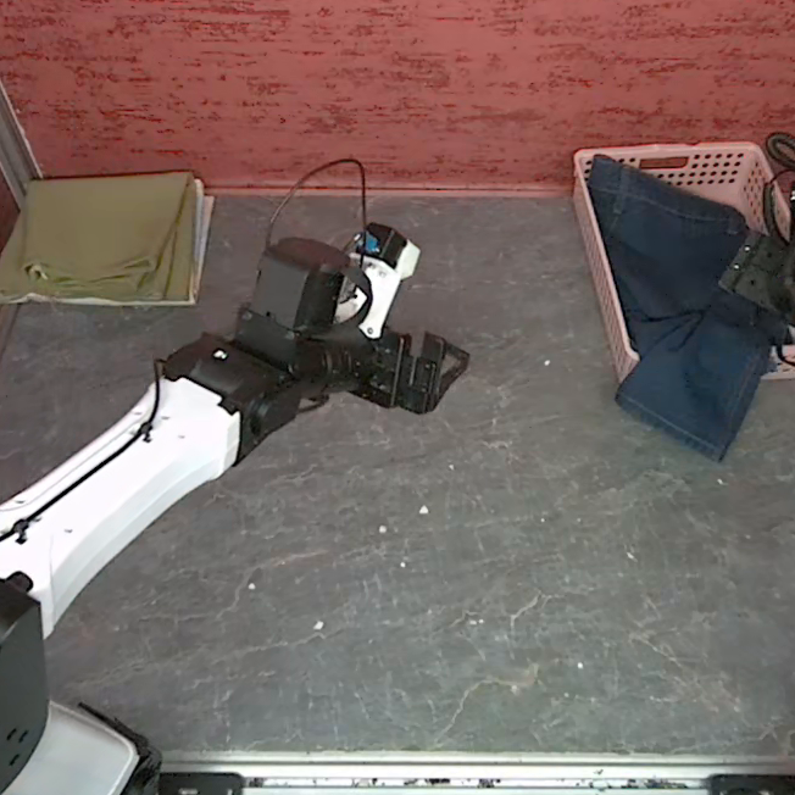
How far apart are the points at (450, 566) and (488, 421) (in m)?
0.18
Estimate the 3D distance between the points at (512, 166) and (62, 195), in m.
0.61
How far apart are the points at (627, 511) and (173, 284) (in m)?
0.60
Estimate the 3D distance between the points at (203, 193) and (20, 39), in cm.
29.5
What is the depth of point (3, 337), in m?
1.11
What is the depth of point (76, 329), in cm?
110.0
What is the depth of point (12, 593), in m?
0.43
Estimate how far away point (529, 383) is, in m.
1.04
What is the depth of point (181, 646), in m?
0.85
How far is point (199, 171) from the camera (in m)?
1.24
